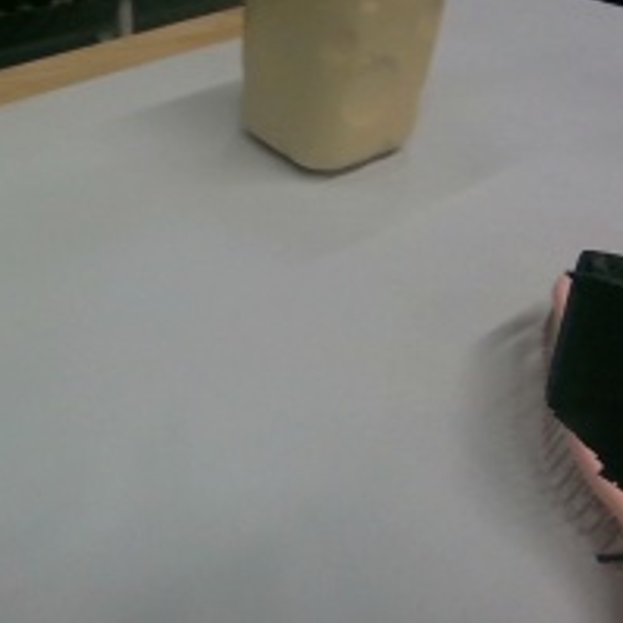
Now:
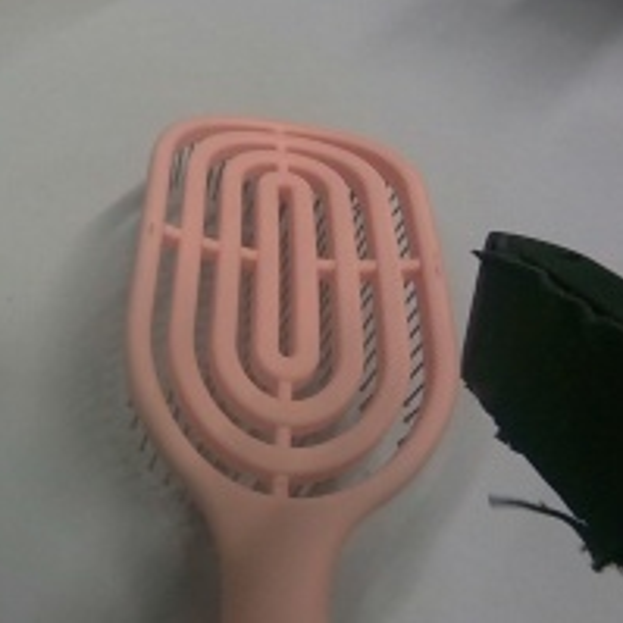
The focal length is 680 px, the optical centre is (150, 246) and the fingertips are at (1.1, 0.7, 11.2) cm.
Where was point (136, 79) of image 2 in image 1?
[498, 242]
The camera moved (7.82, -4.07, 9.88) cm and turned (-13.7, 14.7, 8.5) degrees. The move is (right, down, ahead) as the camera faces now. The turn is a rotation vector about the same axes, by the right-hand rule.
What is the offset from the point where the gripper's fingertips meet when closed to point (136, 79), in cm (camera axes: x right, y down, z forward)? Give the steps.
In image 1: (498, 242)
Lens distortion: small
With the camera's turn undone = (498, 242) rotated by (13.7, -14.7, -8.5) degrees = (292, 47)
Shift in x = 292 − 136 = 156 px
Pixels from centre = 292 − 150 = 142 px
Depth = (focal length × move right − pixels from centre × move ahead) / shift = (680 × 7.82 − 142 × 9.88) / 156 = (5317.6 − 1402.96) / 156 = 3914.64 / 156 = 25.1 cm
Right of the camera = (x − centre x) × depth / focal length = (136 − 150) × 25.1 / 680 = -0.5 cm
Down from the camera = (y − centre y) × depth / focal length = (79 − 246) × 25.1 / 680 = -6.2 cm
From the fingertips = (right, down, depth) − fingertips = (-0.5, -6.2, 25.1) − (1.1, 0.7, 11.2) = (-1.6, -6.9, 13.9) cm
Between the fingers? no
